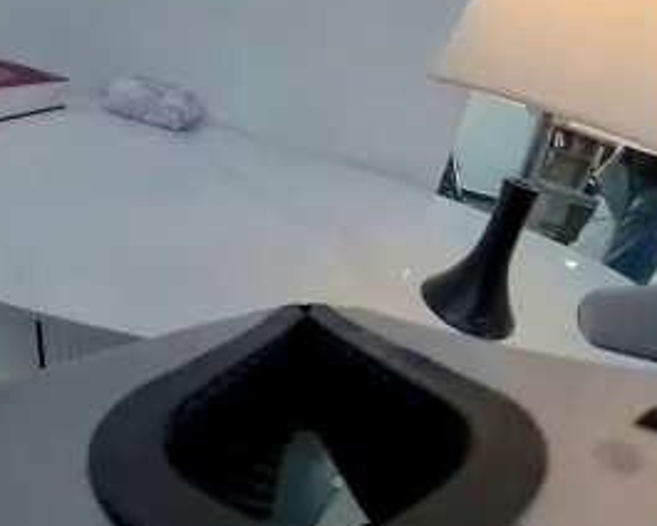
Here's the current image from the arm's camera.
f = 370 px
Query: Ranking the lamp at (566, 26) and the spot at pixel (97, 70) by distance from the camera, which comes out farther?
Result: Looks like the spot at pixel (97, 70).
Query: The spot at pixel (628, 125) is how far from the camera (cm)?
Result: About 19.7 centimeters from the camera.
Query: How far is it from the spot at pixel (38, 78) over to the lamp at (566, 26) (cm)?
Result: Roughly 69.7 centimeters in a straight line.
